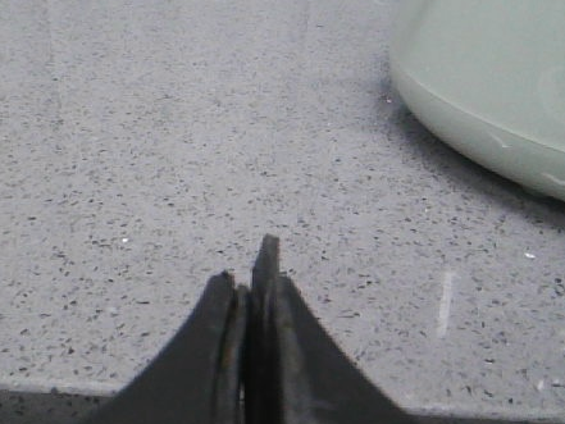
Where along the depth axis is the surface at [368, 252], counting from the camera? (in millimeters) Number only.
248

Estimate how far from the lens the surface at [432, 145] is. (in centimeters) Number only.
33.6

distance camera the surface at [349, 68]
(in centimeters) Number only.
42.9

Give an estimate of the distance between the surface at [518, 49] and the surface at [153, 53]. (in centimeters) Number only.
24.8

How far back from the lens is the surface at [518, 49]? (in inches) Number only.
10.0

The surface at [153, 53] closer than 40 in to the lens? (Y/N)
Y

